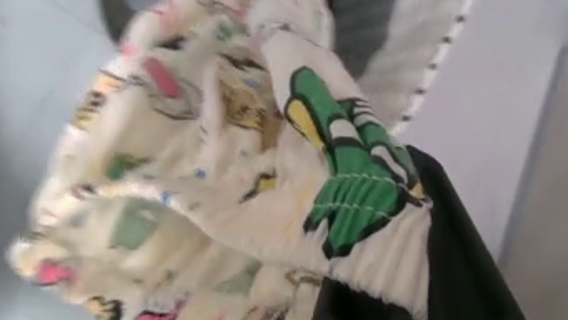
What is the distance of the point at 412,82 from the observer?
0.601 m

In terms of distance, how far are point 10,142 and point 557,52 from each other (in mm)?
1231

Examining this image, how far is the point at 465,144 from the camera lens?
1.205 metres

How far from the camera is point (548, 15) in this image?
131.1cm

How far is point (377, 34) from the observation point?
0.741 meters

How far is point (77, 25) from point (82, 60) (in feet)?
0.172

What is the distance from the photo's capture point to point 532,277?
115.1cm

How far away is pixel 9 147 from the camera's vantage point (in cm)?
82.3

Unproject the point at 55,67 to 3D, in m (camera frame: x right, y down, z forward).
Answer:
(-0.334, -0.136, 0.848)

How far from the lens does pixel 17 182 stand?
82.9cm

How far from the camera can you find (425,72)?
586mm

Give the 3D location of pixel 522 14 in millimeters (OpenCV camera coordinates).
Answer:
(585, -358, 1272)

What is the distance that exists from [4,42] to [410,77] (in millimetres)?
585

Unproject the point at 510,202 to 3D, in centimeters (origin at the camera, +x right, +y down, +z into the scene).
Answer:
(55.9, 10.5, 127.0)

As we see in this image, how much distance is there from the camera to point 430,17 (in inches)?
25.34
